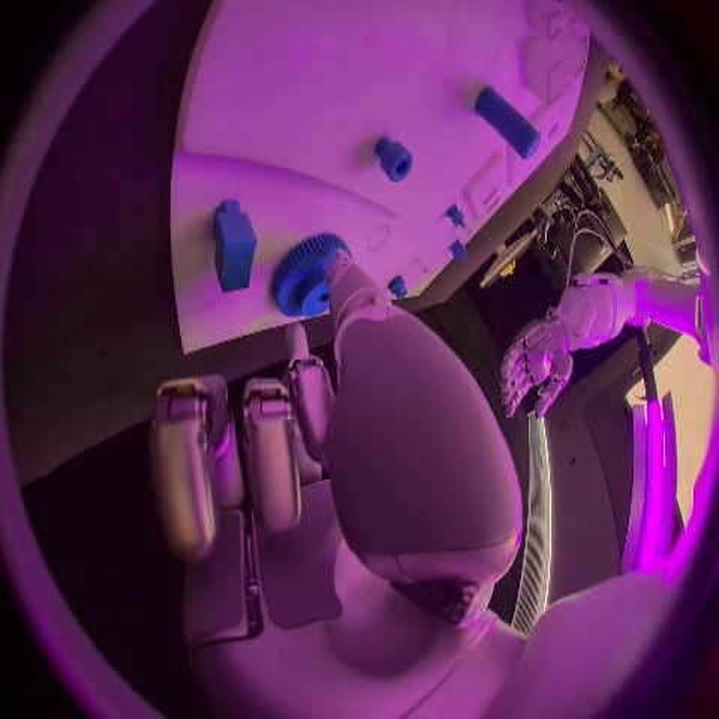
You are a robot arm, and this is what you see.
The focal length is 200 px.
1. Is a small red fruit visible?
no
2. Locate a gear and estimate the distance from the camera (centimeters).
column 307, row 274, 12.3cm
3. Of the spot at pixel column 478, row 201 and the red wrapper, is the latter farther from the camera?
I can't find the red wrapper in this picture.
